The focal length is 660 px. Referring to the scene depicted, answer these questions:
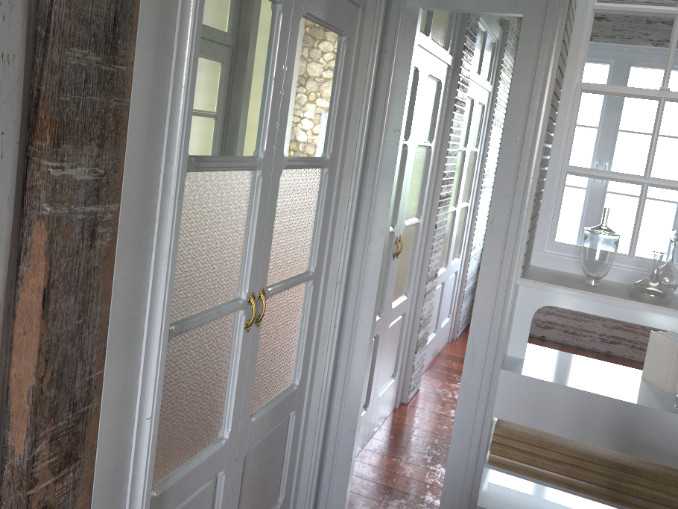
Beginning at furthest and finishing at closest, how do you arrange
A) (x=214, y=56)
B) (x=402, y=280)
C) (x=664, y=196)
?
(x=402, y=280) > (x=664, y=196) > (x=214, y=56)

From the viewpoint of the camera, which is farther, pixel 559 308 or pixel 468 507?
pixel 559 308

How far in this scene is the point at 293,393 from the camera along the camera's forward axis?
2.44 meters

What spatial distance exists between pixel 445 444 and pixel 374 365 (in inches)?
27.0

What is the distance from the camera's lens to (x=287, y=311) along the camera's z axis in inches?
90.0

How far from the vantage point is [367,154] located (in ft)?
8.36

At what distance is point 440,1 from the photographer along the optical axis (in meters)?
2.37

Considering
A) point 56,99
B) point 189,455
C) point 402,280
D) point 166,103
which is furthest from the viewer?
point 402,280

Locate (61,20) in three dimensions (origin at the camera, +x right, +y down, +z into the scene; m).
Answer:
(-0.44, -0.37, 1.03)

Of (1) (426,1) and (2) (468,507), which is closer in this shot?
(1) (426,1)

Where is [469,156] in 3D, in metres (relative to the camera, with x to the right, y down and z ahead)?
(0.97, -0.73, 4.88)

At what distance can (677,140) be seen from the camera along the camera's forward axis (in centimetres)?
248

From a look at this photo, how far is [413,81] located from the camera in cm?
317

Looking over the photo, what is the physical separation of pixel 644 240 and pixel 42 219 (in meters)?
2.24

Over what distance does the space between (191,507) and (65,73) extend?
1.32m

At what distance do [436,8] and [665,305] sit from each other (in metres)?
1.32

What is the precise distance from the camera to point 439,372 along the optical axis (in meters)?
4.85

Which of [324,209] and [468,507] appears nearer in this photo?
[324,209]

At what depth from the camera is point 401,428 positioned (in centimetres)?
387

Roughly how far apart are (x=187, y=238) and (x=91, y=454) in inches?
20.7

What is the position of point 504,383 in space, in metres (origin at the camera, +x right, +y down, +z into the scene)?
(0.61, 0.48, 2.49)

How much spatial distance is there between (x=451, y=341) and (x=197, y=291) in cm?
419

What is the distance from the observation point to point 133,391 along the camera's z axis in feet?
4.68
